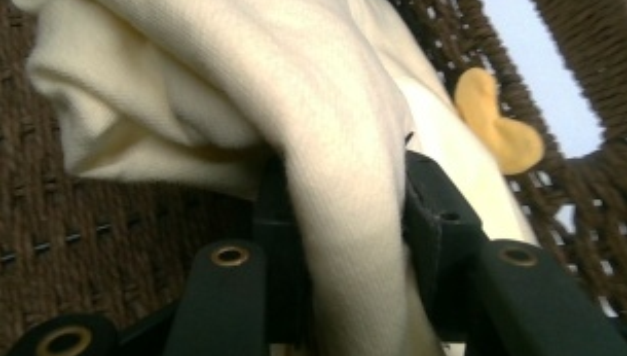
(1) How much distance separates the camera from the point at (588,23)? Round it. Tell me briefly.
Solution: Somewhere near 15 cm.
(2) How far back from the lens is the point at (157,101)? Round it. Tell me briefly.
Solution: About 8 cm from the camera.
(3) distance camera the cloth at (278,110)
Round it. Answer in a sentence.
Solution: The depth is 7 cm.
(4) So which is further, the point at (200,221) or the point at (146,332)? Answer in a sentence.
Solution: I think the point at (200,221).
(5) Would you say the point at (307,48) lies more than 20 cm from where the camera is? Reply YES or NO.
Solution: NO
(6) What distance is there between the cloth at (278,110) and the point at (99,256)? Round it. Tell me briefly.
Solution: 13 cm or so.
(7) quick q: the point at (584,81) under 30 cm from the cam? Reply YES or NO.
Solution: YES
